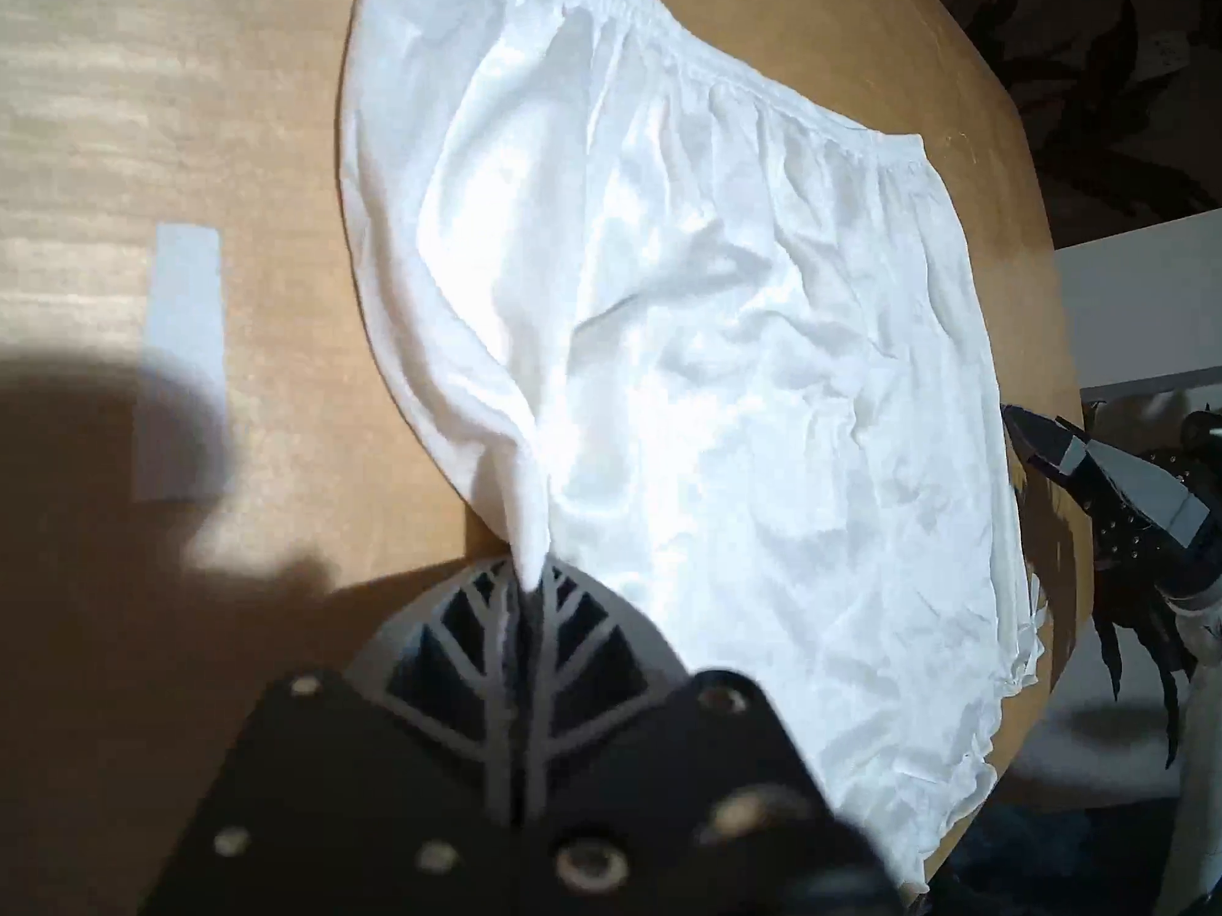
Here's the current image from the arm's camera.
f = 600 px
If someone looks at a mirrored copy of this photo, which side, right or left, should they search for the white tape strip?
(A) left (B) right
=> (B)
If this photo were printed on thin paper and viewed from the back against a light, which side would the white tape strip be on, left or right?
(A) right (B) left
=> (A)
